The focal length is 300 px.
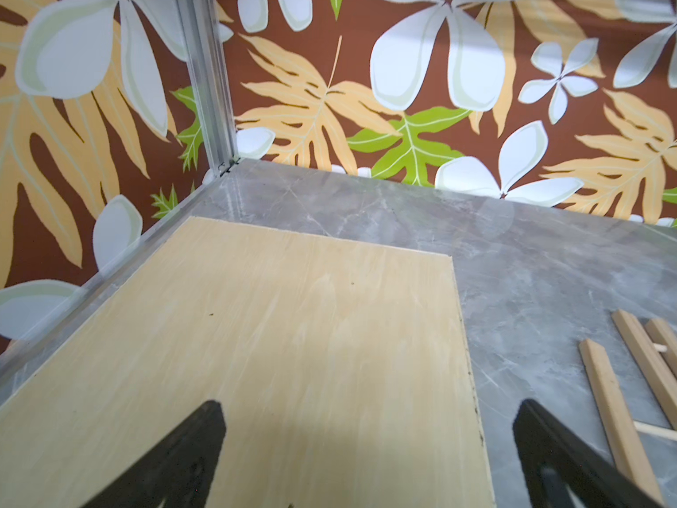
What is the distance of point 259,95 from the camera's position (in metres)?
0.472

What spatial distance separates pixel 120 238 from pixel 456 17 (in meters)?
0.480

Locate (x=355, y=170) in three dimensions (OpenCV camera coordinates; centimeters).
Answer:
(3.2, -13.4, 51.0)

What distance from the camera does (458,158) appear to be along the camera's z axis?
458 mm

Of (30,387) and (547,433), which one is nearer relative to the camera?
(547,433)

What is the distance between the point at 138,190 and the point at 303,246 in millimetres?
223

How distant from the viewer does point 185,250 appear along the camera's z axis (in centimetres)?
31.7

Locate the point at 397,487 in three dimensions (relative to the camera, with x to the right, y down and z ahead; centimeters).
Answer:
(3.5, 12.7, 17.1)

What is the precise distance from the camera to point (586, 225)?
0.395 meters

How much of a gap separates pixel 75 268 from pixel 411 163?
441 millimetres

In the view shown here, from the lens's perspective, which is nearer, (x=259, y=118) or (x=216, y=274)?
(x=216, y=274)

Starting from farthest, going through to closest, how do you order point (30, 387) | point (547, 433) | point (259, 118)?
point (259, 118) → point (30, 387) → point (547, 433)

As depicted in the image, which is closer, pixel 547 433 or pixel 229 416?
pixel 547 433

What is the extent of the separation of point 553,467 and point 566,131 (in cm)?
48.3

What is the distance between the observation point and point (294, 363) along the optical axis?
0.752 feet

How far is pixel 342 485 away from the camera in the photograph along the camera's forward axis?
0.569 feet

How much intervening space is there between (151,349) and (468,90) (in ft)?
1.504

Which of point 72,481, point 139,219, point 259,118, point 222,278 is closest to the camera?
point 72,481

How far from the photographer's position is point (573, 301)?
28.8 centimetres

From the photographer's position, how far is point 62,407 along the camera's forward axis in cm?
20.7

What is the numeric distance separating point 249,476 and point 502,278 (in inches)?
11.11

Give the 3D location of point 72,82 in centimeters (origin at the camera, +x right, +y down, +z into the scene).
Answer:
(-23.9, -14.6, 29.4)

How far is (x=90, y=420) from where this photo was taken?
0.200m
